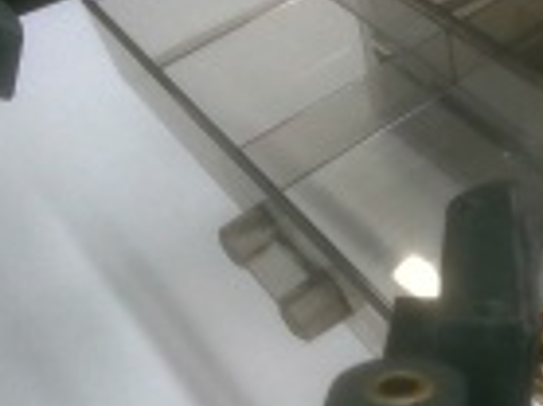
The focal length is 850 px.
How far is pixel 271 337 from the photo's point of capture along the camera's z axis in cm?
26.6

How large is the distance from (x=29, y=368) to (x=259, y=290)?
7.1 cm

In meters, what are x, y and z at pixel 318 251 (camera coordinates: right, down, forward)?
(0.009, 0.009, 0.159)

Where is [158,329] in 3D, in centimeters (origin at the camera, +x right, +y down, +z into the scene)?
(-3.3, 3.9, 27.9)

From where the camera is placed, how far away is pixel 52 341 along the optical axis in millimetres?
286

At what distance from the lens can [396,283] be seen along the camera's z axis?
0.269 metres

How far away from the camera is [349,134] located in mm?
210

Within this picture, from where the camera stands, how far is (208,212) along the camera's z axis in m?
0.313

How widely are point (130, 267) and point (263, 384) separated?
0.071m

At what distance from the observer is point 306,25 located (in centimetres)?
27.9

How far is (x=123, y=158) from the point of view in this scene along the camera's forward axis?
347 mm

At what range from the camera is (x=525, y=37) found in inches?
8.81

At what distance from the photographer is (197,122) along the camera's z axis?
0.639ft

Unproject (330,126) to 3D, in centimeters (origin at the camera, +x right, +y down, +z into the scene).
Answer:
(1.5, -1.8, 20.7)

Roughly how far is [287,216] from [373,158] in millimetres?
155
